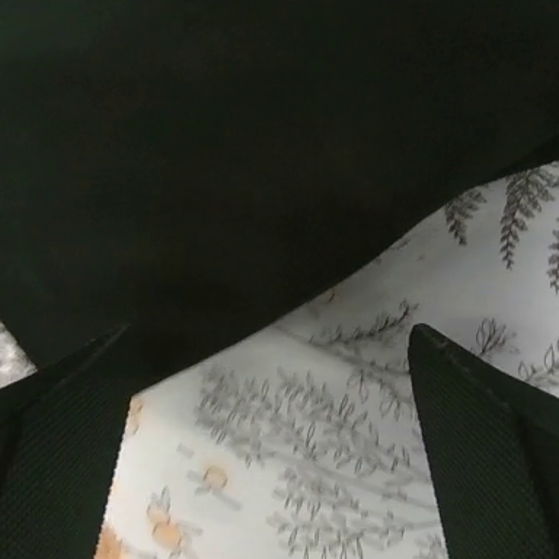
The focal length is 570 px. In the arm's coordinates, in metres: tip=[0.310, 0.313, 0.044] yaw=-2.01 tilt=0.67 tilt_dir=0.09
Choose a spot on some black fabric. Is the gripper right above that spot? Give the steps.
Black fabric: at (168, 120)
Spot straight below the gripper: (301, 309)
Error right in the image ≈ -0.038 m
Error up in the image ≈ 0.054 m
Image right, in the arm's axes = (cos(yaw), sin(yaw)) = (cos(-2.01), sin(-2.01)) = (-0.425, -0.905)
Image up, in the arm's axes = (-sin(yaw), cos(yaw)) = (0.905, -0.425)
Move = error right * image right + error up * image up = -0.038 * (-0.425, -0.905) + 0.054 * (0.905, -0.425) = (0.065, 0.011) m
Target = tip + move = (0.310, 0.313) + (0.065, 0.011) = (0.375, 0.324) m
Length of the move = sqrt(0.065^2 + 0.011^2) = 0.066 m
Lined up (within 0.02 m)? 0.066 >= 0.02, so no
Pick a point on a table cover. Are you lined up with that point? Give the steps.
Table cover: at (271, 488)
Spot straight below the gripper: (301, 309)
Error right in the image ≈ -0.012 m
Error up in the image ≈ -0.070 m
Image right, in the arm's axes = (cos(yaw), sin(yaw)) = (cos(-2.01), sin(-2.01)) = (-0.425, -0.905)
Image up, in the arm's axes = (-sin(yaw), cos(yaw)) = (0.905, -0.425)
Move = error right * image right + error up * image up = -0.012 * (-0.425, -0.905) + (-0.070) * (0.905, -0.425) = (-0.058, 0.041) m
Target = tip + move = (0.310, 0.313) + (-0.058, 0.041) = (0.252, 0.354) m
Length of the move = sqrt((-0.058)^2 + 0.041^2) = 0.071 m
Lined up (within 0.02 m)? 0.071 >= 0.02, so no
